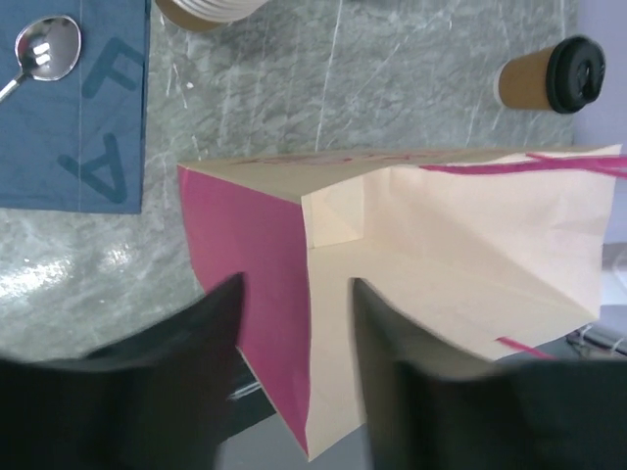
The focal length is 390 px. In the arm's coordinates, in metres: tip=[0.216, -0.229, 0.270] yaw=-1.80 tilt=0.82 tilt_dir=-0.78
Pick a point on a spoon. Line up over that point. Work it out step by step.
Spoon: at (49, 43)
Where the gripper would land: (291, 279)
Offset right in the picture ≈ -0.090 m
Offset up in the picture ≈ 0.131 m
Picture right, in the arm's axes = (cos(yaw), sin(yaw)) = (cos(-1.80), sin(-1.80)) = (-0.227, -0.974)
Picture up, in the arm's axes = (-sin(yaw), cos(yaw)) = (0.974, -0.227)
Move = offset right × picture right + offset up × picture up = -0.090 × (-0.227, -0.974) + 0.131 × (0.974, -0.227) = (0.148, 0.058) m
Goal = tip + move = (0.216, -0.229) + (0.148, 0.058) = (0.364, -0.171) m
Length of the move = √(0.148² + 0.058²) = 0.159 m
Lined up to begin with (within 0.02 m)? 0.159 ≥ 0.02, so no
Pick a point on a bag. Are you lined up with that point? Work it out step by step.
Bag: at (358, 211)
Where the gripper would land: (291, 279)
Offset right in the picture ≈ 0.203 m
Offset up in the picture ≈ -0.016 m, after correcting for the viewing angle (in raw pixels, the point is above the landing spot)
Picture right, in the arm's axes = (cos(yaw), sin(yaw)) = (cos(-1.80), sin(-1.80)) = (-0.227, -0.974)
Picture up, in the arm's axes = (-sin(yaw), cos(yaw)) = (0.974, -0.227)
Move = offset right × picture right + offset up × picture up = 0.203 × (-0.227, -0.974) + (-0.016) × (0.974, -0.227) = (-0.062, -0.194) m
Goal = tip + move = (0.216, -0.229) + (-0.062, -0.194) = (0.154, -0.423) m
Length of the move = √((-0.062)² + (-0.194)²) = 0.204 m
Lined up (within 0.02 m)? 0.204 ≥ 0.02, so no
